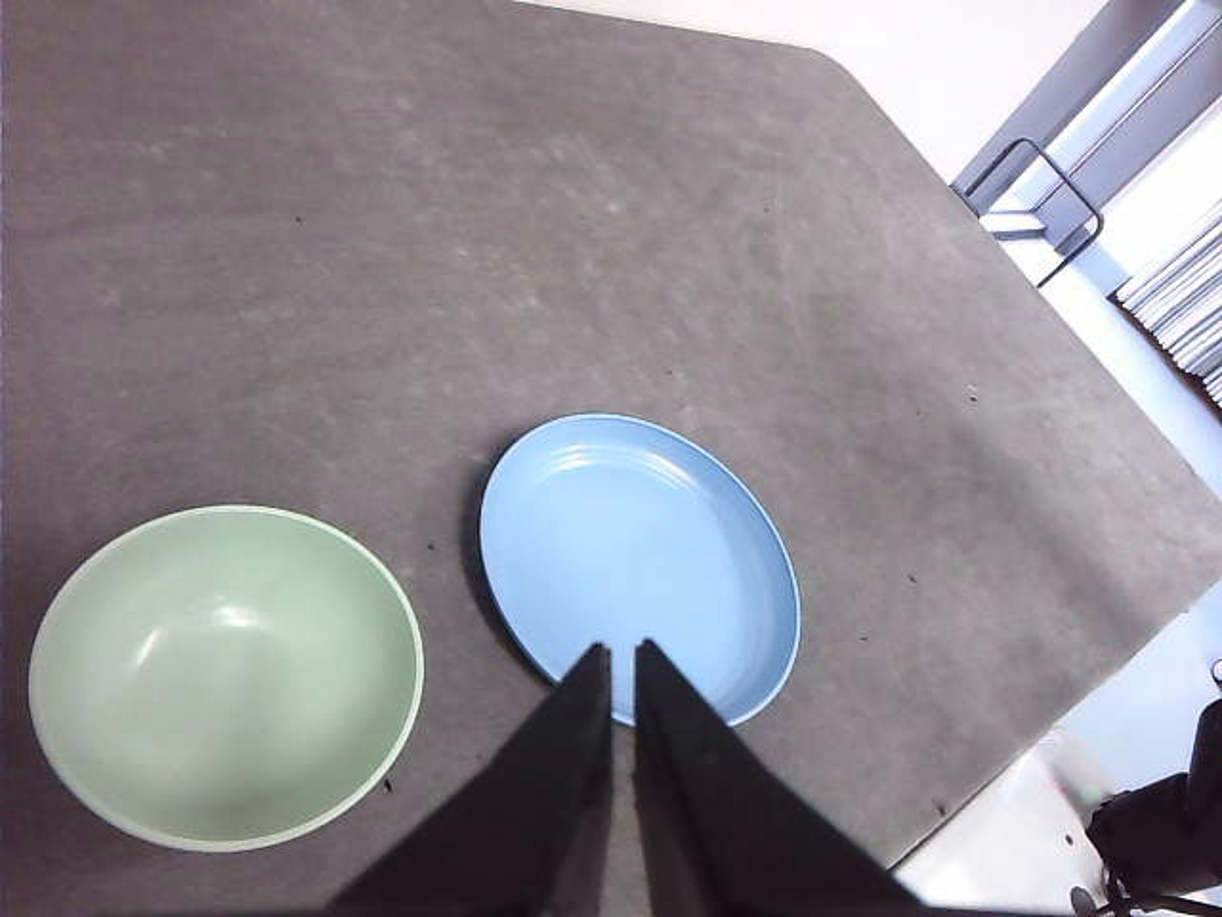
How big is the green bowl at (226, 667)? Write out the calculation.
True span ≈ 13.7 cm
Opposite edges: (226, 507), (226, 851)
Apparent span = 851 - 507 = 344 px
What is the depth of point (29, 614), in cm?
36.3
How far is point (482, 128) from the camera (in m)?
0.71
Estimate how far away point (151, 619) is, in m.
0.37
